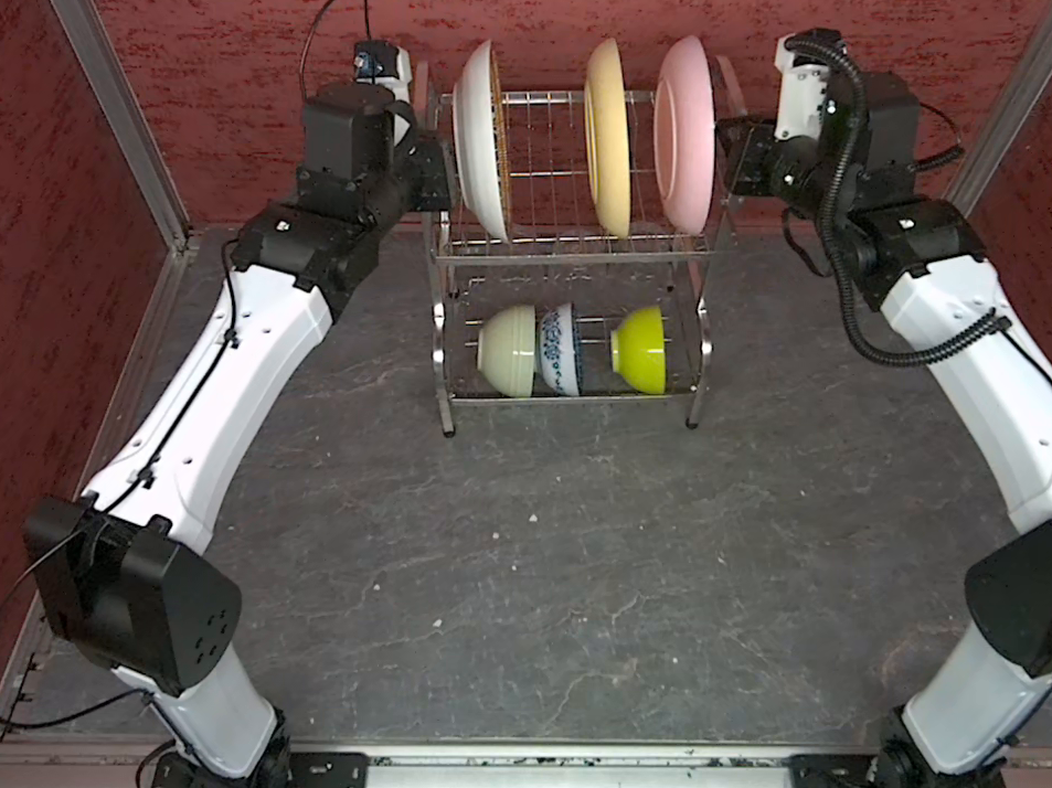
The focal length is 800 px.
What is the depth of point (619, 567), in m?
0.905
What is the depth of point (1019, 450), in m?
0.485
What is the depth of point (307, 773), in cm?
76.4
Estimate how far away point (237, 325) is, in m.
0.511
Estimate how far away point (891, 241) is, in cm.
56.0
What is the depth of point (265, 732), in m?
0.650
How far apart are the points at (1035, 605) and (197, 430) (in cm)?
50.4
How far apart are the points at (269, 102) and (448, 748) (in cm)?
82.4
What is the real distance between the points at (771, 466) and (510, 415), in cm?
32.9
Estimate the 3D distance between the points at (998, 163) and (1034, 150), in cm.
7.9
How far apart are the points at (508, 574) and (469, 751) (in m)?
0.178
